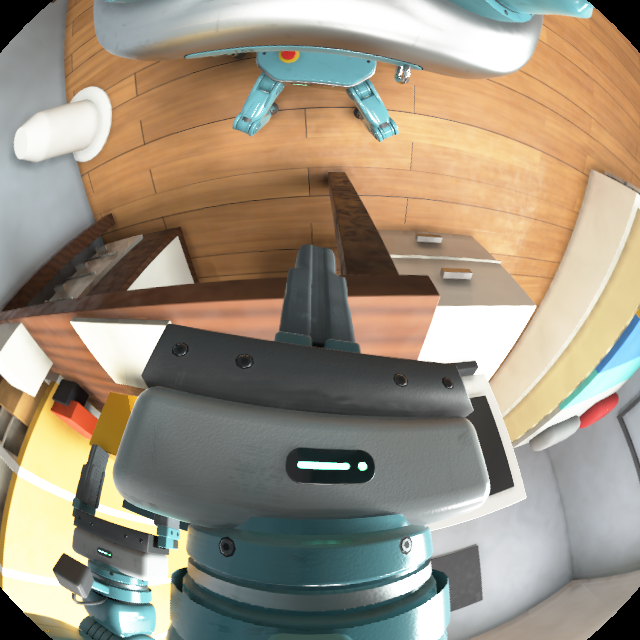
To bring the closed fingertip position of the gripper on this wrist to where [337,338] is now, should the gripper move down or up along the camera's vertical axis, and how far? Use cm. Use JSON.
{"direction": "down", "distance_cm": 3.9}

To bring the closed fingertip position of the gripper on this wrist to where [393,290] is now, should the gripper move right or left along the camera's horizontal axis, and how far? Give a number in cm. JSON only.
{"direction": "right", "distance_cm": 6.9}

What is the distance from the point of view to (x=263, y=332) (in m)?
0.238

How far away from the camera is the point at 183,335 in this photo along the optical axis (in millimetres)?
62

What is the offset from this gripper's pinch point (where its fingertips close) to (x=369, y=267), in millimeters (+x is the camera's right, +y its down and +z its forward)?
(61, -28, 131)

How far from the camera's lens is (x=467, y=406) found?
0.065m

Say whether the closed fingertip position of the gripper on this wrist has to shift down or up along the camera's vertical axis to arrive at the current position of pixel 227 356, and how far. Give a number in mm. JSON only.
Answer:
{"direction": "down", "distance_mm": 42}

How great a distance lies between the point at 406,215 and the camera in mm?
885

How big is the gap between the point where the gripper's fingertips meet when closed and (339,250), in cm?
24.8

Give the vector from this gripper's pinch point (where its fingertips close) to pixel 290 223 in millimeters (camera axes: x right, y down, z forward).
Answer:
(-109, -340, 767)

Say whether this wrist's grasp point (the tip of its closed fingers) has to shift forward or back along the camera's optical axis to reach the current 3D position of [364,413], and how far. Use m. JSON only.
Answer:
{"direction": "back", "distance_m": 0.091}

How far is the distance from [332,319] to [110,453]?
31.5 cm

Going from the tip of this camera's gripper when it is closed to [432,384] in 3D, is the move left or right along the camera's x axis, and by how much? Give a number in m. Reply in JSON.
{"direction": "right", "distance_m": 0.038}

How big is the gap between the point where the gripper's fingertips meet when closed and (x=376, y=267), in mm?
150

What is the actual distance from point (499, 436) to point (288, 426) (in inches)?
32.08

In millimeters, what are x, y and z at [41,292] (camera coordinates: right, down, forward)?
(-1096, -108, 541)

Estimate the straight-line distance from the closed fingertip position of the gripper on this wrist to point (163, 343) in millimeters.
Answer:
107

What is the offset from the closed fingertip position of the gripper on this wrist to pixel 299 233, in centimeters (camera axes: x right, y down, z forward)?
(-7.6, -30.8, 79.7)

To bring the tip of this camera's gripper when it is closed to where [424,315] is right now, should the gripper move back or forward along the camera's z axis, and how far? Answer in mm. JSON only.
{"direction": "forward", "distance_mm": 73}

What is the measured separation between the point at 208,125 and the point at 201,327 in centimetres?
84.0
